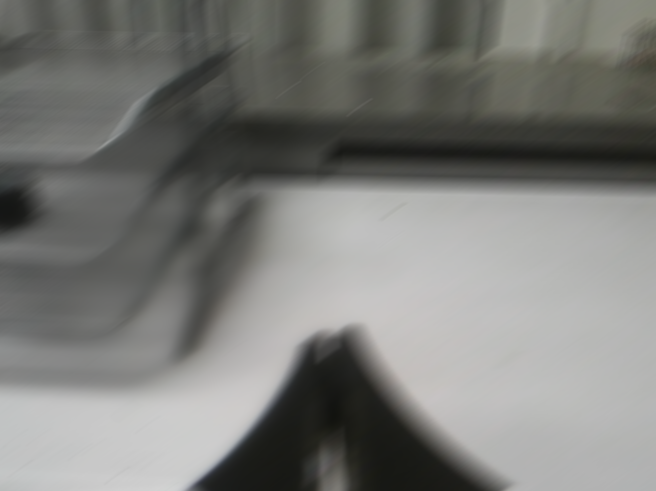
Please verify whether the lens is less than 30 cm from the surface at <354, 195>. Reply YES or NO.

NO

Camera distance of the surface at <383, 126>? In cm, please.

roughly 64.8 cm

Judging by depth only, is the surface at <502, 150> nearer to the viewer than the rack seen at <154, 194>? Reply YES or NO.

NO

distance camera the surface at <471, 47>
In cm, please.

roughly 112.7 cm

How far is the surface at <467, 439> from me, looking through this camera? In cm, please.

roughly 32.4 cm

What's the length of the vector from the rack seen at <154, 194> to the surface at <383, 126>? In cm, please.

roughly 38.0 cm

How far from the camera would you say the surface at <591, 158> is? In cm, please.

roughly 67.6 cm

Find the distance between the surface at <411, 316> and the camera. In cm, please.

roughly 43.3 cm

